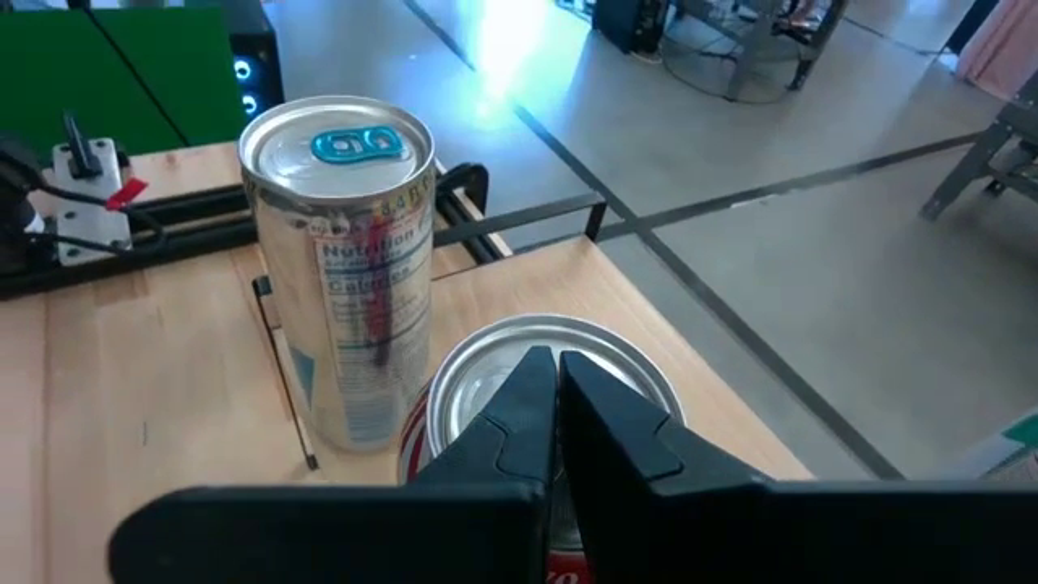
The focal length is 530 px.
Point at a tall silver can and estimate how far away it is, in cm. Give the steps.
Pixel: (336, 148)
Edge pixels: (270, 273), (430, 273)
Size in the image = 430 - 270 = 160 px
Real size ≈ 4.8 cm
Depth = focal length * real size / size in the image = 530 * 4.8 / 160 = 15.9 cm
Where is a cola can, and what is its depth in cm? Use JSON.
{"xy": [484, 357], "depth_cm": 12.1}
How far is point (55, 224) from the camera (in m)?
0.451
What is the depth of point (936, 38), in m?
3.960
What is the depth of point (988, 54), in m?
3.377
